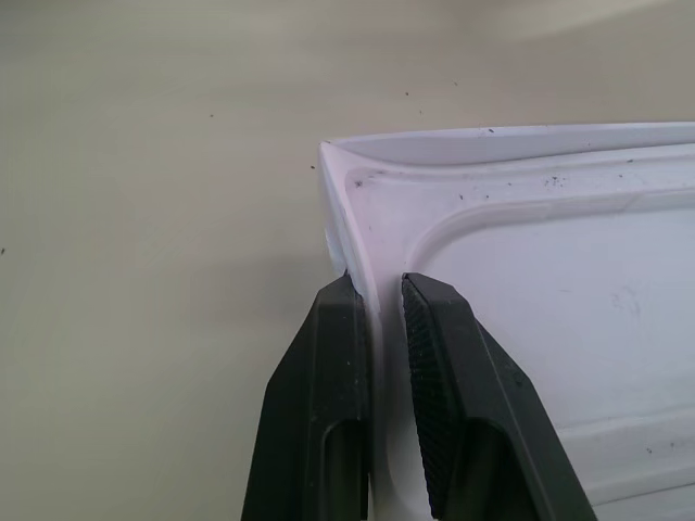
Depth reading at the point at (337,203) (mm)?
103
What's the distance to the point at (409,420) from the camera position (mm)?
82
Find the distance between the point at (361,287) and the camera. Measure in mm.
84
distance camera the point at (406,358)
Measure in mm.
87
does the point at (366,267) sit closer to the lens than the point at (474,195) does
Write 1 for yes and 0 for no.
1
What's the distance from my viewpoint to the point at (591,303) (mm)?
107
